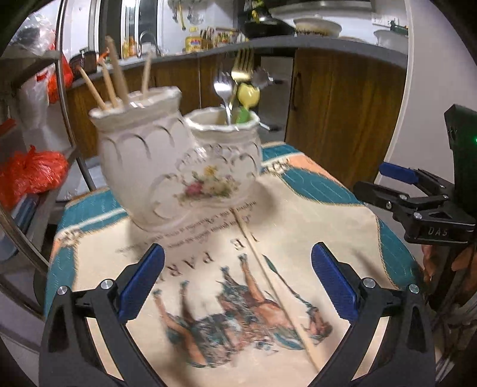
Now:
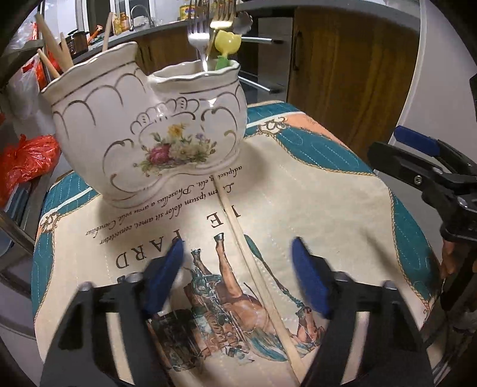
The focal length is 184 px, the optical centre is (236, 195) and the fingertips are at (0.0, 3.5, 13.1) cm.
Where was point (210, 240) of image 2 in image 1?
[235, 259]
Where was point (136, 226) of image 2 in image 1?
[169, 248]
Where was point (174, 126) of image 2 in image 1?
[209, 167]
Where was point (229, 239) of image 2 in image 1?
[250, 258]
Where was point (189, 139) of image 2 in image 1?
[220, 178]
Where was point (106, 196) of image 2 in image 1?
[139, 220]
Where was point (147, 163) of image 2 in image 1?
[184, 195]
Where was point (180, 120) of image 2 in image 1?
[215, 163]
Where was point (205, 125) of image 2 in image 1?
[233, 168]
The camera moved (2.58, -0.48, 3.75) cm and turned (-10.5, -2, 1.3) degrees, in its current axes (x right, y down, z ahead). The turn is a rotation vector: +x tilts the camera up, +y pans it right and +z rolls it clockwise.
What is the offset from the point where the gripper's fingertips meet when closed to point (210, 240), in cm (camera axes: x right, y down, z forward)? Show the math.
In image 1: (235, 259)
Lens distortion: small
Corrected for the turn = (235, 259) rotated by (10.5, 2, -1.3) degrees = (242, 223)
Parallax in x = 242 - 210 = 32 px
Pixels from centre = 242 - 236 = 6 px
Depth = (focal length * move right - pixels from centre * move ahead) / parallax = (184 * 2.58 - 6 * 3.75) / 32 = (474.72 - 22.5) / 32 = 452.22 / 32 = 14.1 cm
Right of the camera = (x - centre x) * depth / focal length = (210 - 236) * 14.1 / 184 = -2.0 cm
Down from the camera = (y - centre y) * depth / focal length = (240 - 195) * 14.1 / 184 = 3.4 cm
Offset = (right, down, depth) - fingertips = (-2.0, 3.4, 14.1) - (0.0, 3.5, 13.1) = (-2.0, -0.1, 1.0) cm
Between the fingers? maybe
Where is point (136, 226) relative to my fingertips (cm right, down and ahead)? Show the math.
In image 1: (169, 248)
Lens distortion: too large to triangulate
Depth by eye ~ 14.0 cm
Right of the camera ~ -8.5 cm
Down from the camera ~ 2.7 cm
Offset = (right, down, depth) - fingertips = (-8.5, 2.7, 14.0) - (0.0, 3.5, 13.1) = (-8.5, -0.8, 0.9) cm
Between the fingers? no
